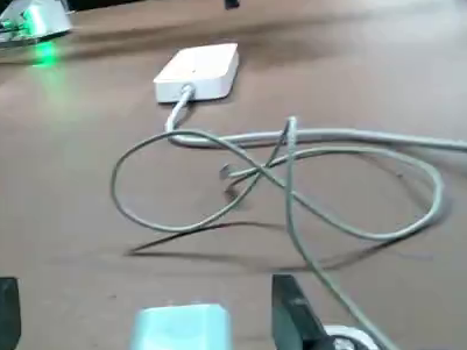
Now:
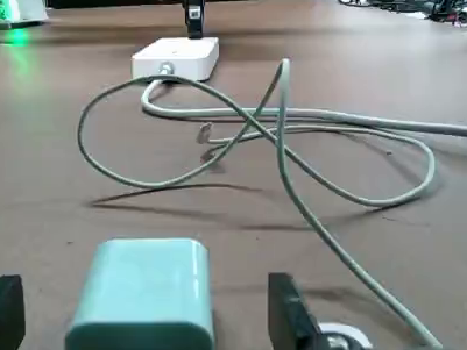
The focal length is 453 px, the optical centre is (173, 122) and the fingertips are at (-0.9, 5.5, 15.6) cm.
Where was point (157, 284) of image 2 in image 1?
out of view
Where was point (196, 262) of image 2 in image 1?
[219, 329]
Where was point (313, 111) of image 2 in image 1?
[332, 130]
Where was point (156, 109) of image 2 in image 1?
[181, 140]
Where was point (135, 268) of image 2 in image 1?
[168, 338]
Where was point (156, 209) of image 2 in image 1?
[187, 254]
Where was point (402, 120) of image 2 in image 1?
[416, 136]
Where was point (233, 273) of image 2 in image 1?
[252, 322]
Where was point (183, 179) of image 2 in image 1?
[209, 221]
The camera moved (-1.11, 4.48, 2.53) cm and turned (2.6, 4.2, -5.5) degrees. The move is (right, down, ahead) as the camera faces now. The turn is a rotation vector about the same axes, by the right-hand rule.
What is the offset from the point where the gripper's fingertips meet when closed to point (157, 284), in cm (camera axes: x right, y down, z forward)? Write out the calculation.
In image 1: out of view, so can't triangulate
Depth by eye ≈ 14.0 cm
Right of the camera = (x - centre x) × depth / focal length = (157 - 173) × 14.0 / 453 = -0.5 cm
Down from the camera = (y - centre y) × depth / focal length = (284 - 122) × 14.0 / 453 = 5.0 cm
Offset = (right, down, depth) - fingertips = (-0.5, 5.0, 14.0) - (-0.9, 5.5, 15.6) = (0.4, -0.5, -1.6) cm
Would the fingertips close on that exact spot? yes
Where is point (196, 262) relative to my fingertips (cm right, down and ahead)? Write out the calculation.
In image 1: (219, 329)
Lens distortion: small
Without the rotation = (219, 329) rotated by (-2.6, -4.2, 5.5) degrees = (165, 356)
Parallax in y = 356 - 262 = 94 px
Pixels from centre = 356 - 122 = 234 px
Depth = (focal length × move down - pixels from centre × move ahead) / parallax = (453 × 4.48 - 234 × 2.53) / 94 = (2029.44 - 592.02) / 94 = 1437.42 / 94 = 15.3 cm
Right of the camera = (x - centre x) × depth / focal length = (196 - 173) × 15.3 / 453 = 0.8 cm
Down from the camera = (y - centre y) × depth / focal length = (262 - 122) × 15.3 / 453 = 4.7 cm
Offset = (right, down, depth) - fingertips = (0.8, 4.7, 15.3) - (-0.9, 5.5, 15.6) = (1.7, -0.8, -0.3) cm
Would the fingertips close on that exact spot? yes
